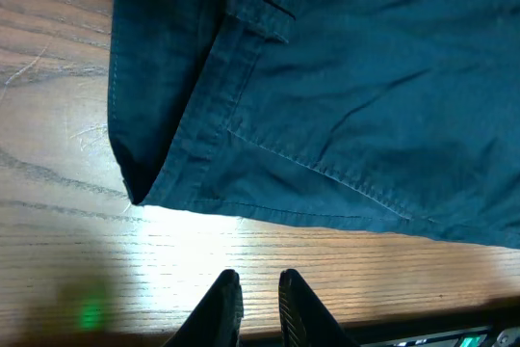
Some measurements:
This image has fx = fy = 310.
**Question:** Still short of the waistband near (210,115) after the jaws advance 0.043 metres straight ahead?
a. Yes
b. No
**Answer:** a.

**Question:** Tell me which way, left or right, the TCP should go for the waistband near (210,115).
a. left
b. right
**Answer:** a.

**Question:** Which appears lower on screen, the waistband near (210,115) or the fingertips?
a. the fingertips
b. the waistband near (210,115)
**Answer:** a.

